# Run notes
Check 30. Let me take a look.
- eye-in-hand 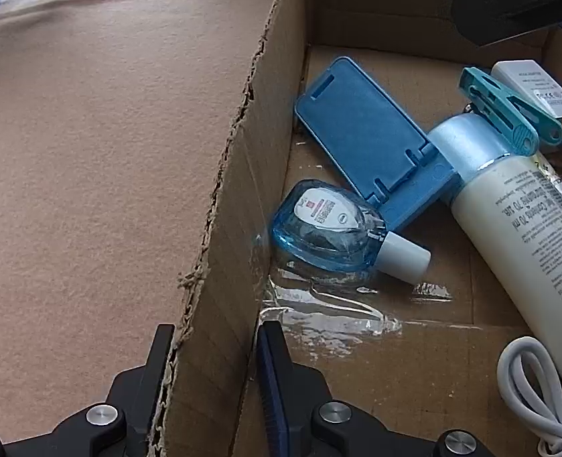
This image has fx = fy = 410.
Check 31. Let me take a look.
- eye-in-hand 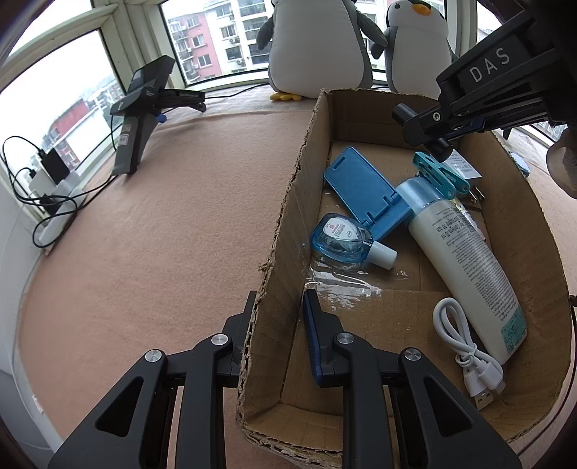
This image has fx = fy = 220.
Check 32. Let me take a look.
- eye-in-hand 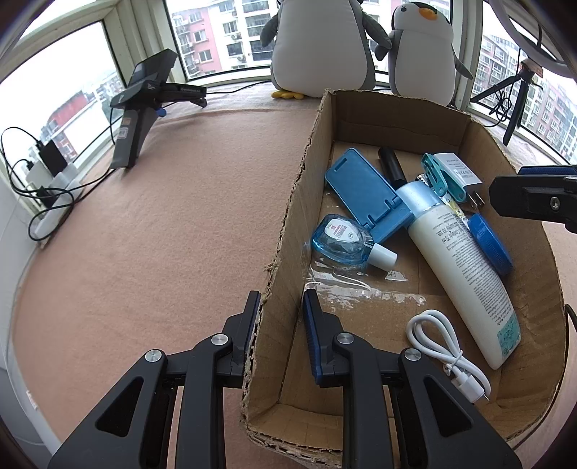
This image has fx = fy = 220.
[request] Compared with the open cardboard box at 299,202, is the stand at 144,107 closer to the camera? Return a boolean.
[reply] false
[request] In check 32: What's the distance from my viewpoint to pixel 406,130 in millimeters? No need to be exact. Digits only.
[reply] 173
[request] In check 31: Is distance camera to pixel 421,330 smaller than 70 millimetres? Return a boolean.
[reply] false
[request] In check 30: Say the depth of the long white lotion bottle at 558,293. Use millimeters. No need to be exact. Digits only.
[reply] 113
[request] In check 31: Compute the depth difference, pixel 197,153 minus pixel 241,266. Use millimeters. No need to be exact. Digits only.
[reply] 104
